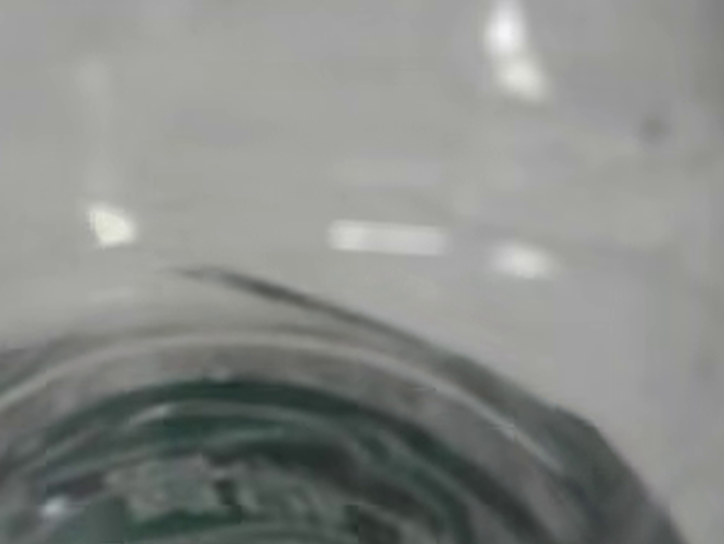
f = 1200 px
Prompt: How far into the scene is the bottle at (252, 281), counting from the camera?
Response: 0.28 m

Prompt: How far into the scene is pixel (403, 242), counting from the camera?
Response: 0.30 m

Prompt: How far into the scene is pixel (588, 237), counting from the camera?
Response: 0.31 m

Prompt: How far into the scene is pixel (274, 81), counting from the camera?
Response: 0.38 m

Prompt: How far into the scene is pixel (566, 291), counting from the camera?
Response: 0.28 m

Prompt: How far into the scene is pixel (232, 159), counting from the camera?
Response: 0.33 m

